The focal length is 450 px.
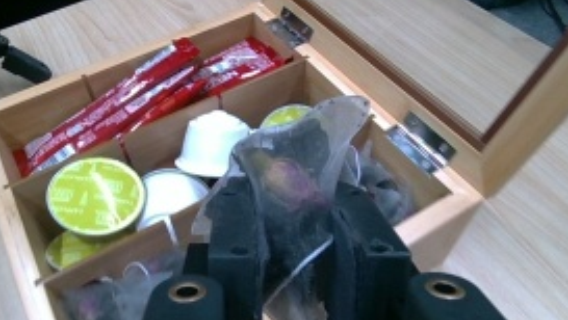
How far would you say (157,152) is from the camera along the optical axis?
29.2 cm

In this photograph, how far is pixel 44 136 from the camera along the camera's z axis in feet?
0.990

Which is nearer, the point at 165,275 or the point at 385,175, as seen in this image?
the point at 165,275

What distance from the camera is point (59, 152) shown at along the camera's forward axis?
0.929 ft

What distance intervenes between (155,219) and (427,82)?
7.01 inches

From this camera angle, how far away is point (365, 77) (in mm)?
295

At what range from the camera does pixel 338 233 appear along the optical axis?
8.7cm

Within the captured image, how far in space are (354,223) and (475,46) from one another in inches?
8.92

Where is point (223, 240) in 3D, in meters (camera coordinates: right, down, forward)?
(-0.011, 0.014, 0.079)

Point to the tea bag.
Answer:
(298, 185)

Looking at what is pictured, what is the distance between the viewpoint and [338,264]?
0.086 meters

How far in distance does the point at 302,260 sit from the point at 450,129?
0.642 feet

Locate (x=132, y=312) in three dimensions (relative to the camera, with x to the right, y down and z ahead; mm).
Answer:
(-72, 72, 205)

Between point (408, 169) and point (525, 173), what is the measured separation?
137 mm

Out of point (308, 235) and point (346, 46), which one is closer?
point (308, 235)

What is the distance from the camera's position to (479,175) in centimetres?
25.0

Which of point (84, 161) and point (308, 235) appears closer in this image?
point (308, 235)

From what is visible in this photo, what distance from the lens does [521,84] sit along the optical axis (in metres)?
0.239
